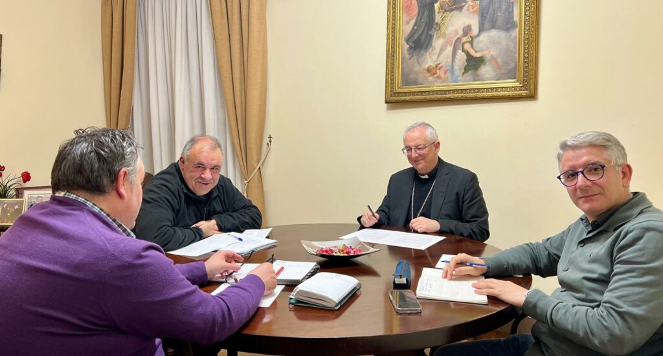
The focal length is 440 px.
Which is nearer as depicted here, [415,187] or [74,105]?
[415,187]

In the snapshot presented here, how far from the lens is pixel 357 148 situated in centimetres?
346

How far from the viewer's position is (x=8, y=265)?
0.94m

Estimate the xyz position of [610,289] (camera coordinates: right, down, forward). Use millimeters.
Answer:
(691, 275, 1097)

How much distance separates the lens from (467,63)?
2965mm

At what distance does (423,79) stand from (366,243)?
1549mm

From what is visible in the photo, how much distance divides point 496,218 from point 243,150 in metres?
2.06

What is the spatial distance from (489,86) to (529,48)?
32cm

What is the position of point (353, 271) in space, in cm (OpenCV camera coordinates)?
(8, 34, 160)

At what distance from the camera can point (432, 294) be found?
1310 millimetres

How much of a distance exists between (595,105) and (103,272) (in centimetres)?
275

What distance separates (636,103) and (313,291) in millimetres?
2342

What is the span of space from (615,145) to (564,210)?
1647mm

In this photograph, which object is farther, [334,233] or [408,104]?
[408,104]

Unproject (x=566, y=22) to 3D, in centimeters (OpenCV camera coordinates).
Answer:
(143, -95, 270)

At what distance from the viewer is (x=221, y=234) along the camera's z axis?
2.15m

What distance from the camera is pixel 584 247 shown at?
51.7 inches

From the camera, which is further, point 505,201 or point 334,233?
point 505,201

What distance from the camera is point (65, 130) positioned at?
358 centimetres

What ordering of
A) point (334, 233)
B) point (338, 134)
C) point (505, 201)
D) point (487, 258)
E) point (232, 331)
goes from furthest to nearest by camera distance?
point (338, 134)
point (505, 201)
point (334, 233)
point (487, 258)
point (232, 331)

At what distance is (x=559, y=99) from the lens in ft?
9.00

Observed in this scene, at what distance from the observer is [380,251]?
1.90 m

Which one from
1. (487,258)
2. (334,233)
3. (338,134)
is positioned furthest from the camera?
(338,134)
